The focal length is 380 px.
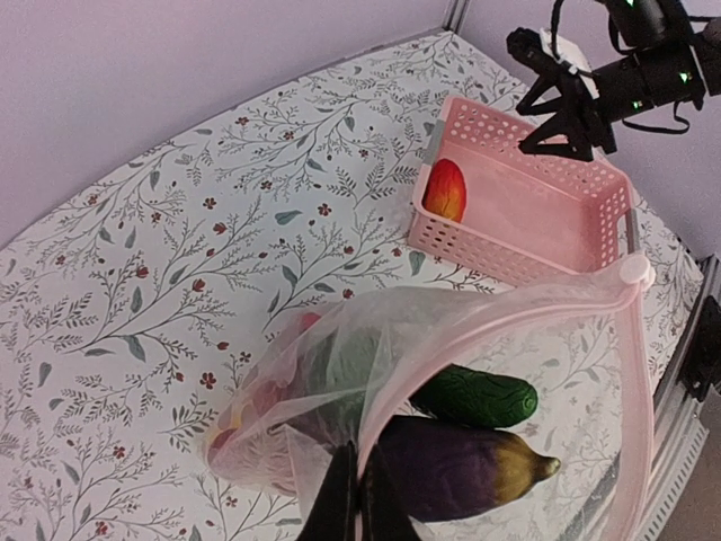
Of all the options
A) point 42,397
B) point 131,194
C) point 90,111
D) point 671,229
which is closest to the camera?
point 42,397

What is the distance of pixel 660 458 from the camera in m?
0.359

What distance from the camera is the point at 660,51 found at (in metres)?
0.234

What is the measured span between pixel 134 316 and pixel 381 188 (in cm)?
33.3

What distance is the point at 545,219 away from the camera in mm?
493

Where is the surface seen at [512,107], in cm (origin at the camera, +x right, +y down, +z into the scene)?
(27.0, -27.6, 59.5)

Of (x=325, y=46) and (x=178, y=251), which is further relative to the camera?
(x=325, y=46)

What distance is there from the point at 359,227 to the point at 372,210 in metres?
0.030

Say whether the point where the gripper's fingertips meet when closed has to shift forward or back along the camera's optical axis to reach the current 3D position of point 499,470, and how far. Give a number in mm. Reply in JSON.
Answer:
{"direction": "forward", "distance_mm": 75}

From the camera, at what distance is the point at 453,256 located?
0.432m

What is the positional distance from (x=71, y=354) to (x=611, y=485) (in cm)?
65.3

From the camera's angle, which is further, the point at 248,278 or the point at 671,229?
the point at 671,229

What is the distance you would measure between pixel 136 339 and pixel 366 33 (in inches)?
23.67

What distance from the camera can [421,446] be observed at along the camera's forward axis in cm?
19.2

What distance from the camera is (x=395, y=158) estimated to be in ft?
1.661

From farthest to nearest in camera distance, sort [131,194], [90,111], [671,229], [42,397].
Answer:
1. [671,229]
2. [131,194]
3. [90,111]
4. [42,397]

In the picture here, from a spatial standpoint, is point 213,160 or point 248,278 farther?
point 213,160

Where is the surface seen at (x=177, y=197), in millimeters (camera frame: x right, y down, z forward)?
(-226, -85, 442)

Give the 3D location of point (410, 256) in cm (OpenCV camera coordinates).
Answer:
(6.2, -1.1, 44.4)

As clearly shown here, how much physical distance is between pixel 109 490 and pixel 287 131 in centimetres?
49.5

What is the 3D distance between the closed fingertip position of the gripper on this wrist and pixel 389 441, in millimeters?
119

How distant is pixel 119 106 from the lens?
395 millimetres

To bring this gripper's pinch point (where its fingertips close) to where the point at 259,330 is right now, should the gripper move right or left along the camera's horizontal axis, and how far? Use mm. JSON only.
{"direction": "left", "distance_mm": 101}

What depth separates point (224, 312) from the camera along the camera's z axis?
0.389 meters

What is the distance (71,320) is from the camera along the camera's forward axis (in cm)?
35.9

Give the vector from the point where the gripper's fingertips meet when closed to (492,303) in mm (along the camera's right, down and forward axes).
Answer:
(39, -41, 12)

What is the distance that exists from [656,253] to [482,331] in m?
0.619
